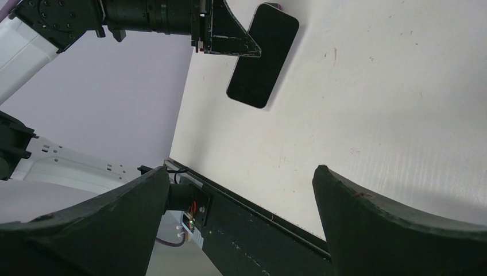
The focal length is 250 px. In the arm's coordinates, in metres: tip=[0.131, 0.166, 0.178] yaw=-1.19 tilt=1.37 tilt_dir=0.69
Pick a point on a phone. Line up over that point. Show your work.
Phone: at (274, 26)
Spot straight below the gripper: (386, 190)
Gap right in the image: about -0.096 m
Gap up in the image: about 0.250 m
Image right, in the arm's axes = (cos(yaw), sin(yaw)) = (cos(-1.19), sin(-1.19)) = (0.372, -0.928)
Image up, in the arm's axes = (-sin(yaw), cos(yaw)) = (0.928, 0.372)
Move = gap right * image right + gap up * image up = -0.096 * (0.372, -0.928) + 0.250 * (0.928, 0.372) = (0.196, 0.182) m
Target = tip + move = (0.131, 0.166) + (0.196, 0.182) = (0.327, 0.348) m
Length of the move = sqrt(0.196^2 + 0.182^2) = 0.267 m
Lined up already (within 0.02 m)? 0.267 >= 0.02, so no
